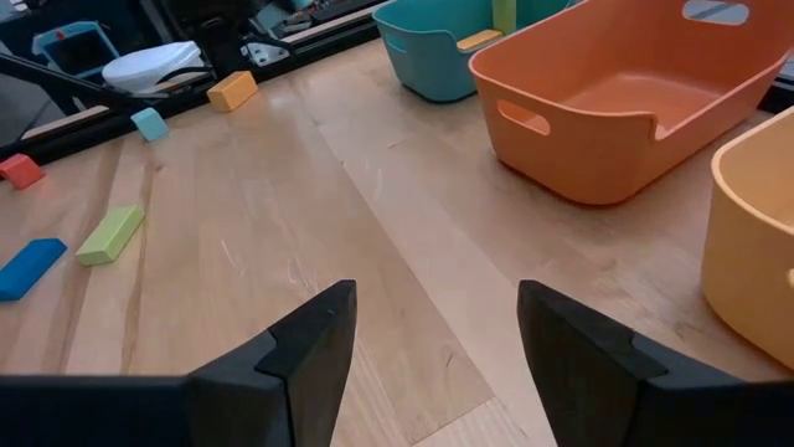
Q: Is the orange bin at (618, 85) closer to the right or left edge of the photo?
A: right
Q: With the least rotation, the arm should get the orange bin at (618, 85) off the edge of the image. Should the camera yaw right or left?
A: left
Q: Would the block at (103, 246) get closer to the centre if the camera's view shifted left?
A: yes
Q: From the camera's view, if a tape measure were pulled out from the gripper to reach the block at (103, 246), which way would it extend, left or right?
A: left
